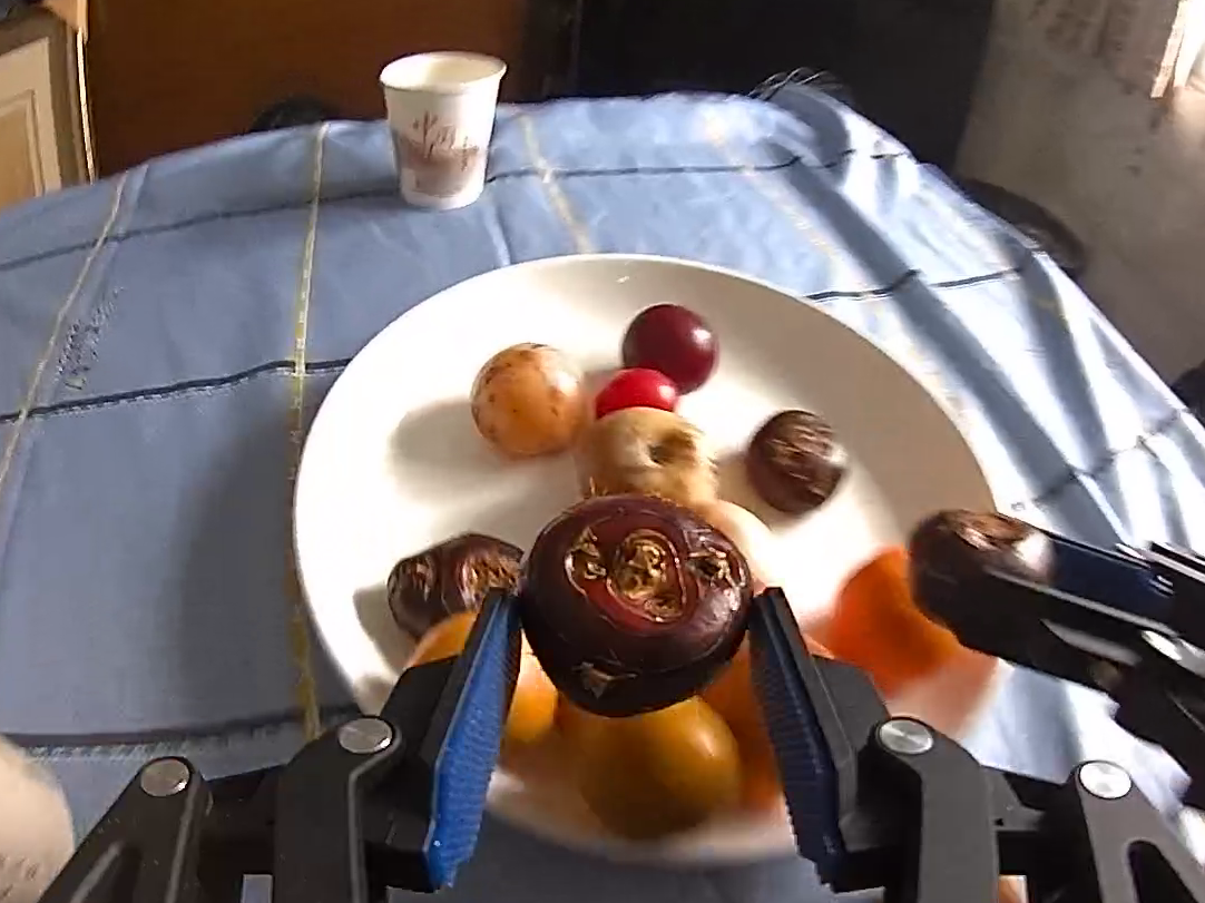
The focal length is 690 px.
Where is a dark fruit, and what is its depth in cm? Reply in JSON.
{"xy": [638, 619], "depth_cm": 10.9}
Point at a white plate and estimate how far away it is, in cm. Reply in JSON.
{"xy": [878, 385], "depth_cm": 29.4}
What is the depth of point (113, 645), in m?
0.182
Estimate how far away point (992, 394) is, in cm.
33.4
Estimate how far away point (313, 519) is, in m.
0.194
